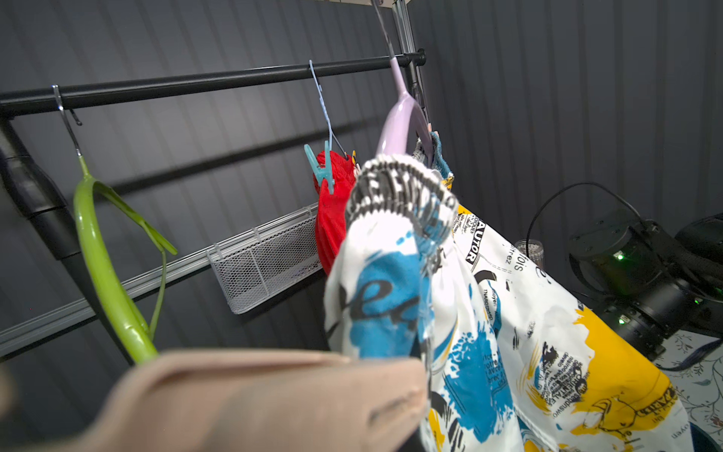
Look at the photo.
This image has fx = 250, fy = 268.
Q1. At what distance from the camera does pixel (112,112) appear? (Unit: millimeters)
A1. Roughly 451 mm.

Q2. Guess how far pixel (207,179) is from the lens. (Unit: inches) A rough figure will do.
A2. Roughly 21 in.

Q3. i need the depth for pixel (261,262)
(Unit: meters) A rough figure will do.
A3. Roughly 0.50 m.

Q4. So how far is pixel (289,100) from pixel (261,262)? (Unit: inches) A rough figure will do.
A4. Roughly 15 in.

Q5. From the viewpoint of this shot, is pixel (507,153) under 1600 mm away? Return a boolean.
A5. True

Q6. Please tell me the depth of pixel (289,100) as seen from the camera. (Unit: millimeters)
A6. Roughly 642 mm.

